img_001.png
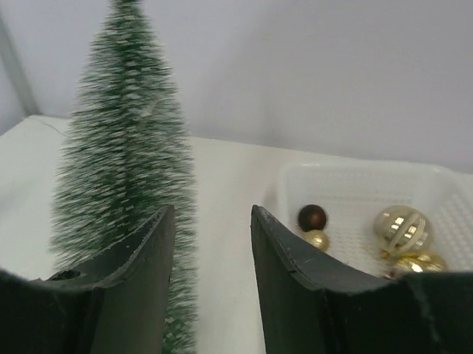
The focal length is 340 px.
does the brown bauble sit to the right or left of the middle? right
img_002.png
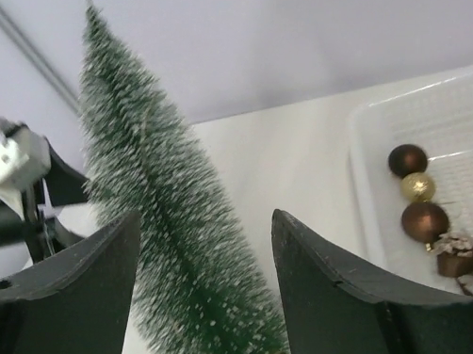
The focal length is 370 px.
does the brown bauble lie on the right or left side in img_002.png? right
